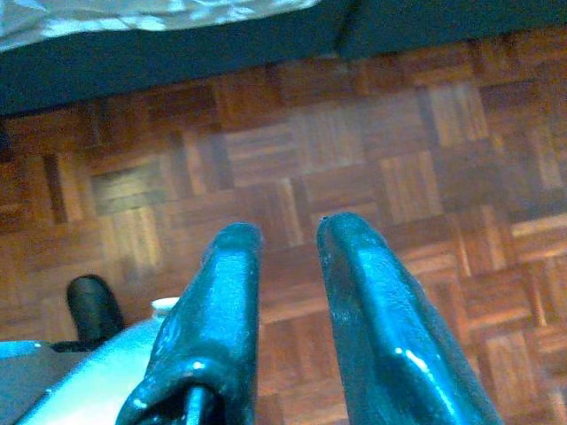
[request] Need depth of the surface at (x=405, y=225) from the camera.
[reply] 72.0 cm
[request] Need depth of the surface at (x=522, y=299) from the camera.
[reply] 72.4 cm
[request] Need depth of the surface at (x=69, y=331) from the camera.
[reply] 65.1 cm
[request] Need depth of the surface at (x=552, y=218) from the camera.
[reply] 73.5 cm
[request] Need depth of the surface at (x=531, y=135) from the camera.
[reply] 74.1 cm
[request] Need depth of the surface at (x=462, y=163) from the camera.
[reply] 73.3 cm
